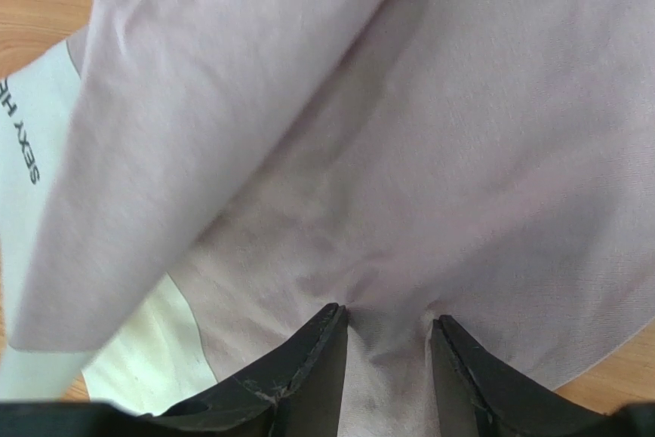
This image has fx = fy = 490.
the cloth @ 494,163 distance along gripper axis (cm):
2.8
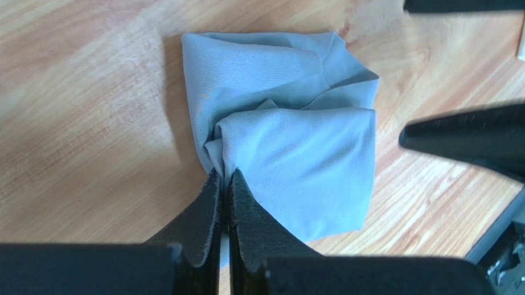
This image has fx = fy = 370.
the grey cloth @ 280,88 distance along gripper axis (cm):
3.2
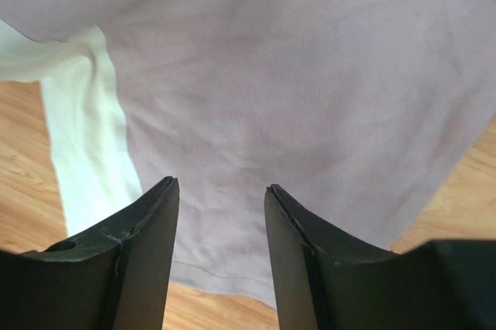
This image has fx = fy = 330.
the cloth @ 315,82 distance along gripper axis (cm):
6.7
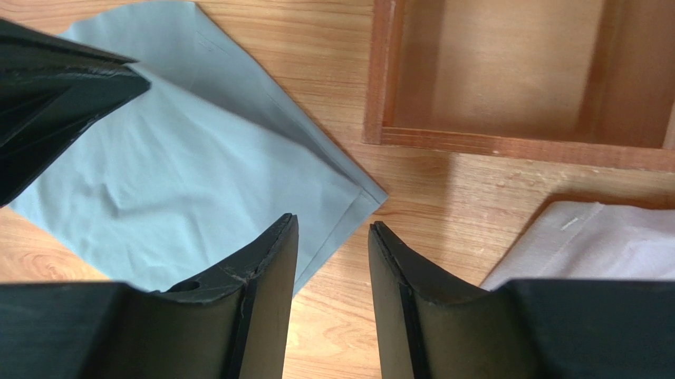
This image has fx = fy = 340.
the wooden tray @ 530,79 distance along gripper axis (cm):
4.3
